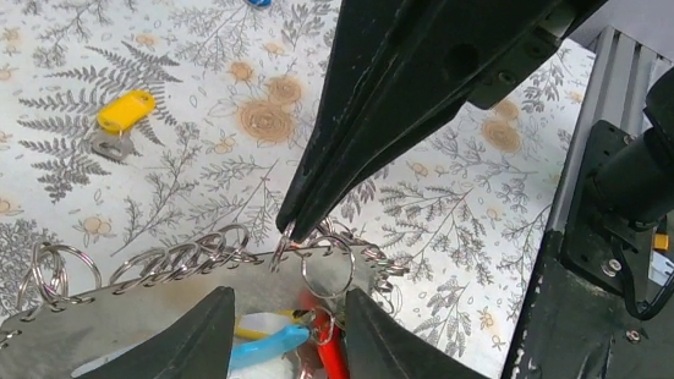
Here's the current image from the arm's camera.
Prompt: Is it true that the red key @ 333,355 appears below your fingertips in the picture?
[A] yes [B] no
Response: [A] yes

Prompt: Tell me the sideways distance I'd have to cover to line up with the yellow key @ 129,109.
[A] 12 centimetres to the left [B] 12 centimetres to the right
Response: [A] 12 centimetres to the left

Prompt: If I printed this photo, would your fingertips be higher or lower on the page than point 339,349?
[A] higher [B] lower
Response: [A] higher

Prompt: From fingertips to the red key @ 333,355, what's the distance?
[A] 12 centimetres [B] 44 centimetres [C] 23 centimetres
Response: [A] 12 centimetres

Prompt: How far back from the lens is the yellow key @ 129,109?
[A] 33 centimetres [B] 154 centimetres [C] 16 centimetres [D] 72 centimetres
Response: [A] 33 centimetres

